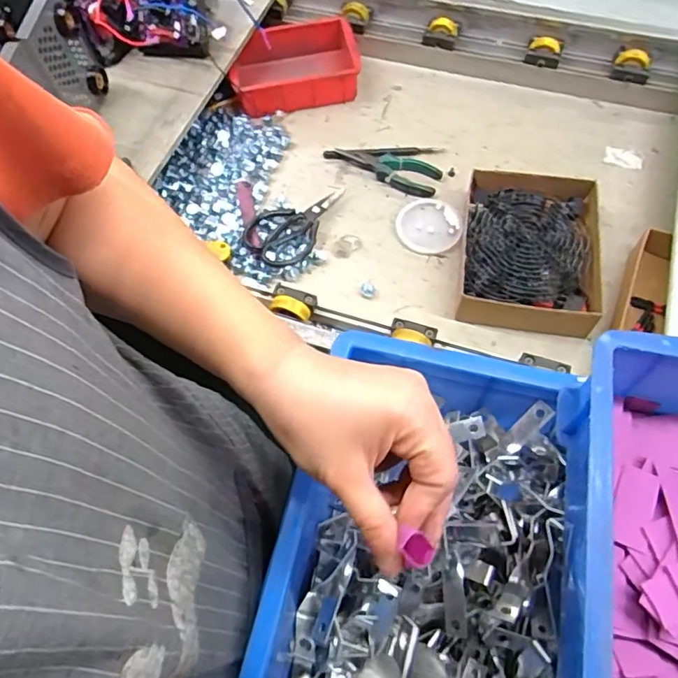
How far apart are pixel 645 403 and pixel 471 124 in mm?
596

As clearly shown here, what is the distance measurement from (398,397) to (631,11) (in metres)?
0.86

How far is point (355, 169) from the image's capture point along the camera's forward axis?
0.80 meters

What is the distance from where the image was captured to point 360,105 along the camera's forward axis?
859 millimetres

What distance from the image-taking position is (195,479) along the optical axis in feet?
1.01

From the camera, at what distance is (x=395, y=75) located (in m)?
0.89

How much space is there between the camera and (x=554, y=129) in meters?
0.82

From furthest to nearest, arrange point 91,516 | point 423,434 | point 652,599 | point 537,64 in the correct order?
point 537,64
point 652,599
point 423,434
point 91,516

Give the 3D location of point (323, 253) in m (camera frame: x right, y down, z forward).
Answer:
(-0.020, -0.115, 0.727)

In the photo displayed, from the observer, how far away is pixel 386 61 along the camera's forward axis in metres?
0.90

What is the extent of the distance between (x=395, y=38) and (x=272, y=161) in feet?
0.99

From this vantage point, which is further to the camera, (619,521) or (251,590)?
(251,590)

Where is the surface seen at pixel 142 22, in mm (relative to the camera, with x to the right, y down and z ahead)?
(-281, -453, 771)

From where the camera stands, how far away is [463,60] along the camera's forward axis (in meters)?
0.86

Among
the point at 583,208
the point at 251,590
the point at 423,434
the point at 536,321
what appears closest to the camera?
the point at 423,434

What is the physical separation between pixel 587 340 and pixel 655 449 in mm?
313

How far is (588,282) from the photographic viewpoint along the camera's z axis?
659 millimetres

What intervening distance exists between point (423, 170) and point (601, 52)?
0.34 metres

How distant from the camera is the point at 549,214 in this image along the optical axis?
70.3 centimetres

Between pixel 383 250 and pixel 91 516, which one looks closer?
pixel 91 516

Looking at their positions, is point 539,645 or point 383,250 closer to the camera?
point 539,645

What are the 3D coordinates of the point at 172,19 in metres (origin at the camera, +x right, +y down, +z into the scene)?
(-0.237, -0.455, 0.770)

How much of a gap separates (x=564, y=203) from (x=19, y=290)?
2.234 ft
